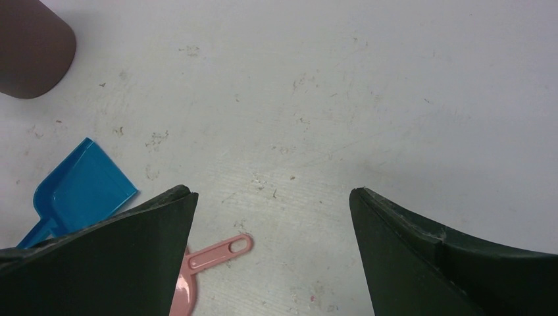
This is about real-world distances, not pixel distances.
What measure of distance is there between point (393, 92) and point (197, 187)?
268 mm

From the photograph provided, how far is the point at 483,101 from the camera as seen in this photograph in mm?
310

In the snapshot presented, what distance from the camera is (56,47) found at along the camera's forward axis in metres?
0.456

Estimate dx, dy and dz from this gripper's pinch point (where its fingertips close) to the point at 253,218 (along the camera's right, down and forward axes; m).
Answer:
(-0.024, 0.053, 0.187)

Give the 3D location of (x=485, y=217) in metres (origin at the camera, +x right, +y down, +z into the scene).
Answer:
(0.207, 0.059, 0.280)

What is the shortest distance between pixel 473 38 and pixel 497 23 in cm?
3.2

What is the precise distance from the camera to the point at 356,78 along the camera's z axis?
353 millimetres

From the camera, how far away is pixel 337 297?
0.957 feet

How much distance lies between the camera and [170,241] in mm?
116

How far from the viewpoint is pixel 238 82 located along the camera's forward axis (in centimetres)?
39.3

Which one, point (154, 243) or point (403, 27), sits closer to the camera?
point (154, 243)

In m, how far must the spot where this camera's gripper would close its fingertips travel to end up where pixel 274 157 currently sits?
0.202

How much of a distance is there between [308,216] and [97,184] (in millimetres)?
301

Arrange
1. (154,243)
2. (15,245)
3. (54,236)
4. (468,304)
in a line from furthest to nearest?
(15,245) → (54,236) → (154,243) → (468,304)

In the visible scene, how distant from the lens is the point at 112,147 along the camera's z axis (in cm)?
41.5

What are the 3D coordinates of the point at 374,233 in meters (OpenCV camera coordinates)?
(0.040, 0.031, 0.117)

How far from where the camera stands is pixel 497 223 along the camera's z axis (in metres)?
0.276

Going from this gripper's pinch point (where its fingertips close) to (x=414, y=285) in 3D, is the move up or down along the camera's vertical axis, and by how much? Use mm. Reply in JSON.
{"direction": "down", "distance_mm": 19}

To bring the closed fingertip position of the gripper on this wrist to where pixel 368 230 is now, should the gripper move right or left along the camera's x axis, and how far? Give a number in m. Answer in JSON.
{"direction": "right", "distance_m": 0.042}

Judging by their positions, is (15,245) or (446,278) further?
(15,245)

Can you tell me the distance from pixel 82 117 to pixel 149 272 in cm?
44.8

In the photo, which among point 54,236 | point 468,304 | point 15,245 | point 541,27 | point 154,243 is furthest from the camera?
point 15,245

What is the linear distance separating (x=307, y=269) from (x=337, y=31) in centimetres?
30.1

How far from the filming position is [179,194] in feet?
0.421

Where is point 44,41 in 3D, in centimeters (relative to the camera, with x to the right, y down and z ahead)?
(-36.1, -18.0, 43.8)

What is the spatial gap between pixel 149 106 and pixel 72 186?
16.1cm

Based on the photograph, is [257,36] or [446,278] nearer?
[446,278]
